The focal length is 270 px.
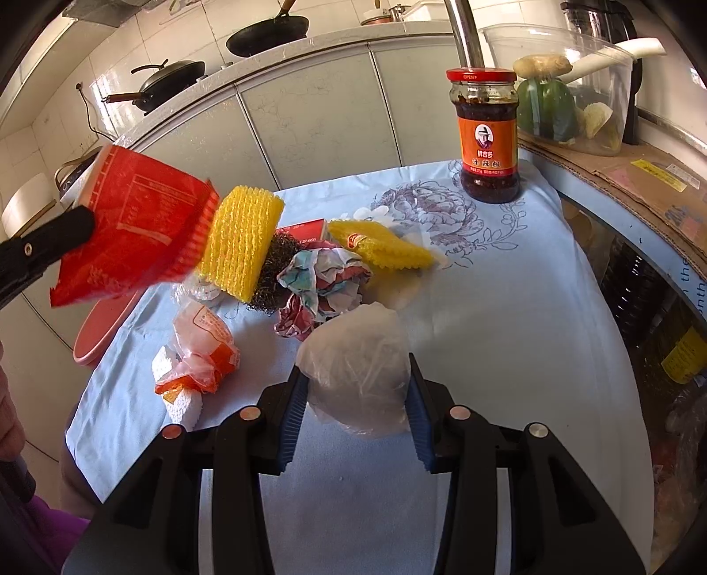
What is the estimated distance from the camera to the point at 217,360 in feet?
0.543

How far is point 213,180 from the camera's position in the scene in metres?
0.693

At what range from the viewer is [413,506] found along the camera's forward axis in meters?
0.096

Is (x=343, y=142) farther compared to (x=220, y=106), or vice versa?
(x=343, y=142)

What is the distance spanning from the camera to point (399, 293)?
0.196 meters

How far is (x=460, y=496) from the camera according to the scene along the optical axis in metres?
0.044

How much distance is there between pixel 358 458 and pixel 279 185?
0.800 meters

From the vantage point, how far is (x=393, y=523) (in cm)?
9.2

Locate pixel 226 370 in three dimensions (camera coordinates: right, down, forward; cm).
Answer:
(-9.0, 5.6, 17.2)

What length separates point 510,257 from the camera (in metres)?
0.189

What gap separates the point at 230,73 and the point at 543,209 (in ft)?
2.547

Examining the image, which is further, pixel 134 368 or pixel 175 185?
pixel 134 368

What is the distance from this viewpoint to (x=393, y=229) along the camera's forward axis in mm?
253

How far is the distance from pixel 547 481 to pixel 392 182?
318mm

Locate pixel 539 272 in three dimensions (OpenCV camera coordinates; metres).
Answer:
(0.138, -0.014, 0.169)

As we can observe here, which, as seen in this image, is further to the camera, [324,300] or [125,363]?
[125,363]
